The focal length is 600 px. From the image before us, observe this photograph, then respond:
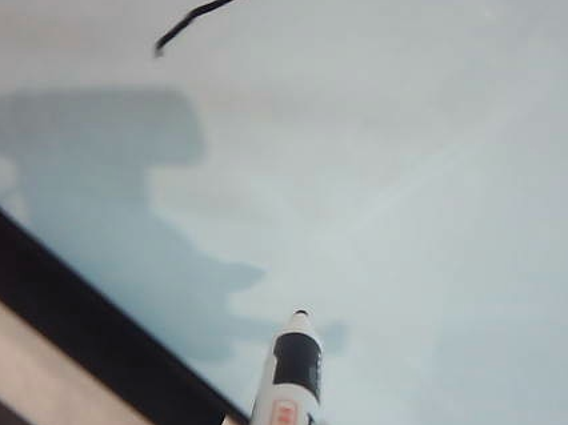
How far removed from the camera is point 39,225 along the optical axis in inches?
12.99

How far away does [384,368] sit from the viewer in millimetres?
259

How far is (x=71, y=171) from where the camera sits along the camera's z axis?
0.284 meters

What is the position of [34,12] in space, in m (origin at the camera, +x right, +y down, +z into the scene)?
(-0.092, -0.074, 0.234)

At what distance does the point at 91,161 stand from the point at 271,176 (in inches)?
3.67

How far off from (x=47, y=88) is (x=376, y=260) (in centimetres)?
15.2

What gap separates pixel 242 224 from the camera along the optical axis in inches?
9.81

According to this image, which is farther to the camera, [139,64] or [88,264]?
[88,264]

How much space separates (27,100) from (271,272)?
127 millimetres

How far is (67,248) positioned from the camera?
33.0 cm

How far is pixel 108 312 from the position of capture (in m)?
0.340

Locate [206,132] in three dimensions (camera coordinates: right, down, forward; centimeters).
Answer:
(-2.9, -3.0, 22.8)

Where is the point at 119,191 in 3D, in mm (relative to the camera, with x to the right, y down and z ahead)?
(-73, -9, 276)

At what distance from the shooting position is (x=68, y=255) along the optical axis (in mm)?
333

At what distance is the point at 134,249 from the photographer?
300 mm

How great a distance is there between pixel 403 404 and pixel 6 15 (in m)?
0.229

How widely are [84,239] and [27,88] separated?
84 mm

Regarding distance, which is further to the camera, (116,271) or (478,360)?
(116,271)

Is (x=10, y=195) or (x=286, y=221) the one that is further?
(x=10, y=195)

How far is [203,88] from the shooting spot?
0.216 m

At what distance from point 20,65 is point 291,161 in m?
0.123
